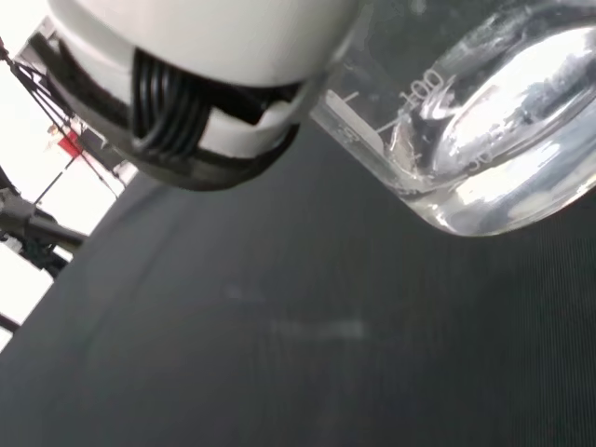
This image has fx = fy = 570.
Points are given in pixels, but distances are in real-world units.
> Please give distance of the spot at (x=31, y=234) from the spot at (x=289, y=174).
around 48.6 cm
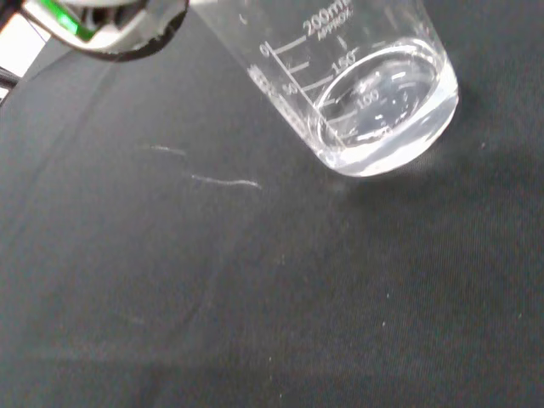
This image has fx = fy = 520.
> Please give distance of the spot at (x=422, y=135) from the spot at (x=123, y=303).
around 16.5 cm
